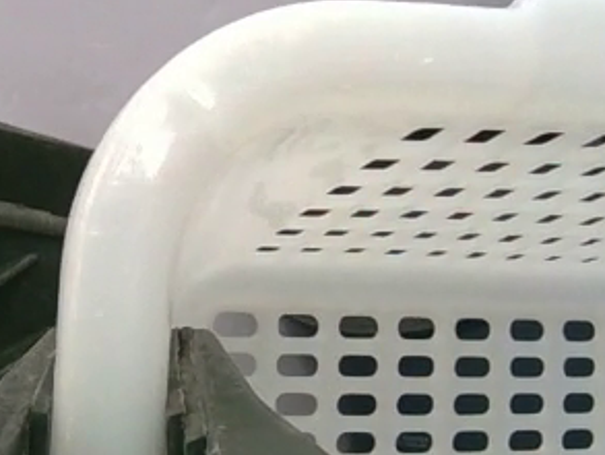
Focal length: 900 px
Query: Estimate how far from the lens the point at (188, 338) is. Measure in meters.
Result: The camera is 0.133 m from the point at (188, 338).
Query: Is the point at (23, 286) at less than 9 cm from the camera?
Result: No.
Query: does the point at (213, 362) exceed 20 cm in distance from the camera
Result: No.
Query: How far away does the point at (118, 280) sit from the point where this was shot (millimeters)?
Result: 108 mm.
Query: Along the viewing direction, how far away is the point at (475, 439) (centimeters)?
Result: 23.6 cm or so.
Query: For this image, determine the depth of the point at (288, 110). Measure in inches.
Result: That's 4.7 in.
